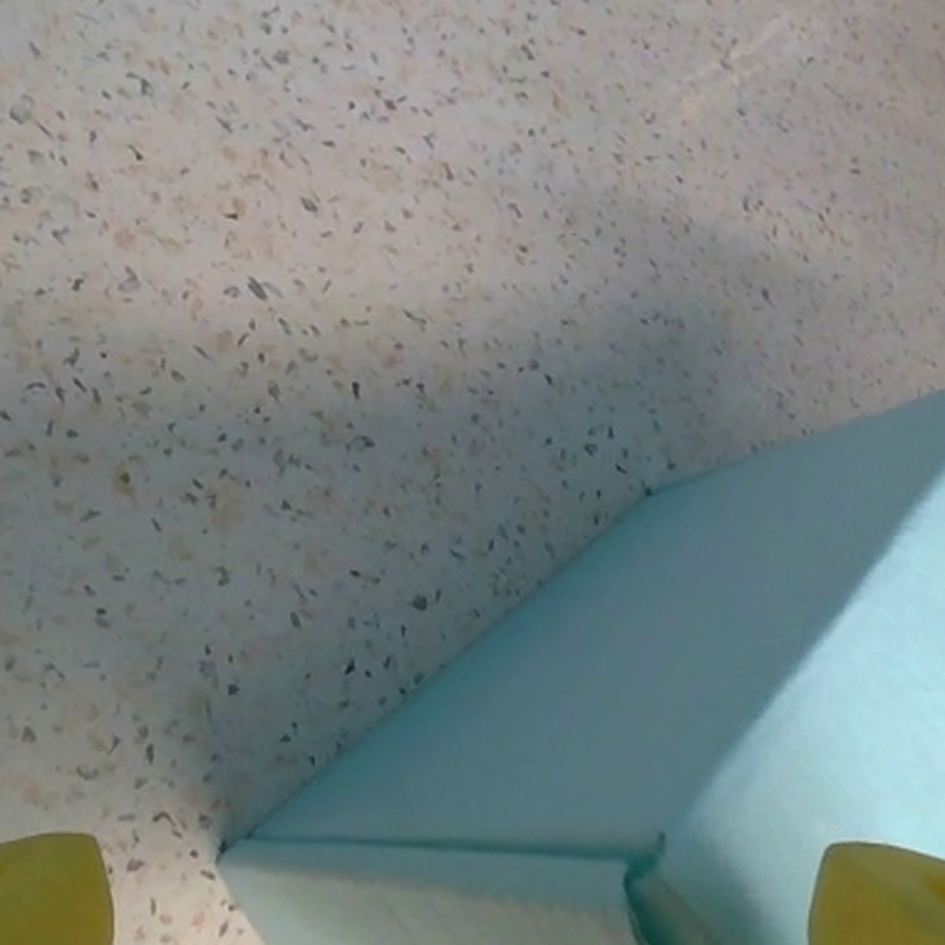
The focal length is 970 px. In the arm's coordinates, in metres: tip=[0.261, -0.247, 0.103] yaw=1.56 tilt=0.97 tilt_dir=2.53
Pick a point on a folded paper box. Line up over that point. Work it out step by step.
Folded paper box: pixel (819, 685)
Going straight down, the gripper lands at: (118, 849)
Gap right in the picture: about 0.047 m
Gap up in the picture: about 0.023 m
Picture right, in the arm's axes = (cos(yaw), sin(yaw)) = (cos(1.56), sin(1.56)) = (0.011, 1.000)
Picture up, in the arm's axes = (-sin(yaw), cos(yaw)) = (-1.000, 0.011)
Move = gap right * picture right + gap up * picture up = 0.047 * (0.011, 1.000) + 0.023 * (-1.000, 0.011) = (-0.022, 0.047) m
Target = tip + move = (0.261, -0.247) + (-0.022, 0.047) = (0.239, -0.200) m
Length of the move = sqrt((-0.022)^2 + 0.047^2) = 0.052 m
Lined up before moving (within 0.02 m)? 0.052 >= 0.02, so no
